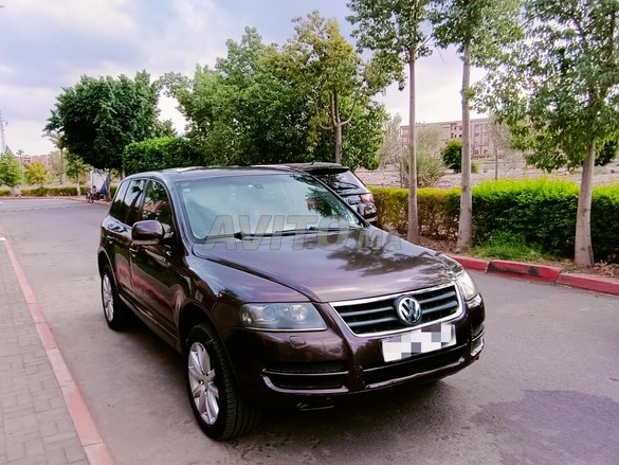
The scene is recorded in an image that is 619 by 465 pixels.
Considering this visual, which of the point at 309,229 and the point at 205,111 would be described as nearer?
the point at 309,229

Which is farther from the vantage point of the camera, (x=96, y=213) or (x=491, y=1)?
(x=96, y=213)

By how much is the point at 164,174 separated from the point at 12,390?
2.14m

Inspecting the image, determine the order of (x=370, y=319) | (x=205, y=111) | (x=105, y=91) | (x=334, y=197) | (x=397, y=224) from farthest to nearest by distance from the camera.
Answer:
(x=105, y=91), (x=205, y=111), (x=397, y=224), (x=334, y=197), (x=370, y=319)

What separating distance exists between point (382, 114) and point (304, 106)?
8.29 feet

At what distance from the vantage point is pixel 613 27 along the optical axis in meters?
6.37

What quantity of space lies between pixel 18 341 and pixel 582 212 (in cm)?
729

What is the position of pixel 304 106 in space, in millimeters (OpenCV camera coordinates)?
(-166, -3881, 14984)

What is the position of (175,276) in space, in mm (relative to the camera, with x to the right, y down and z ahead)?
(-964, 318, 3469)

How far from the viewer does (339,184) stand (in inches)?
341

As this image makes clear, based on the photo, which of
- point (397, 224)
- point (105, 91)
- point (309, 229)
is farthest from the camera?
point (105, 91)

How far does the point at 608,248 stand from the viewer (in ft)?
23.2

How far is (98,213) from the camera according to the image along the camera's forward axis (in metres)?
23.8

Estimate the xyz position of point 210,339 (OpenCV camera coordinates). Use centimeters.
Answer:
(-60, 65, 294)

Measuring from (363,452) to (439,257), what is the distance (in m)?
1.38

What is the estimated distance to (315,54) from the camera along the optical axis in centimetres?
1255

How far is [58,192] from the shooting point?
57.9 metres

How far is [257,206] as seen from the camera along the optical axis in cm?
396

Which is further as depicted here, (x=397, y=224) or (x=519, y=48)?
(x=397, y=224)

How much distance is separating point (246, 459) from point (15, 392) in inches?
85.1

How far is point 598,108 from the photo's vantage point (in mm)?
6470

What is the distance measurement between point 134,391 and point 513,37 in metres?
6.90

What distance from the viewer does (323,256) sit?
319 centimetres
